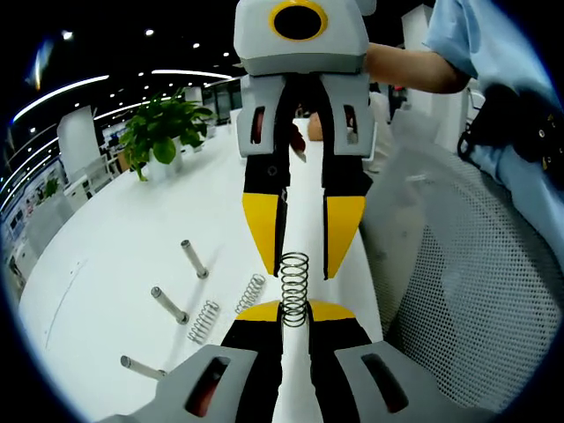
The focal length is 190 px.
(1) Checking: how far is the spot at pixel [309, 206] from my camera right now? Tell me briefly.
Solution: In this image, the depth of the spot at pixel [309, 206] is roughly 34.7 cm.
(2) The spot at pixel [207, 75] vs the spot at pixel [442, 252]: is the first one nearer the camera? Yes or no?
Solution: No.
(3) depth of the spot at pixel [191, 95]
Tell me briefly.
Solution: In camera coordinates, the spot at pixel [191, 95] has a depth of 449.4 cm.
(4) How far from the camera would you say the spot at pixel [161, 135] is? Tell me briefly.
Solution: The z-distance from the camera to the spot at pixel [161, 135] is 43.1 cm.
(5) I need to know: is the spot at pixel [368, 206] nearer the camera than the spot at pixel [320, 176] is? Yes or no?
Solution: Yes.
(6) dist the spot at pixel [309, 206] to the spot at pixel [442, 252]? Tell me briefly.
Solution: distance from the spot at pixel [309, 206] to the spot at pixel [442, 252] is roughly 24.2 cm
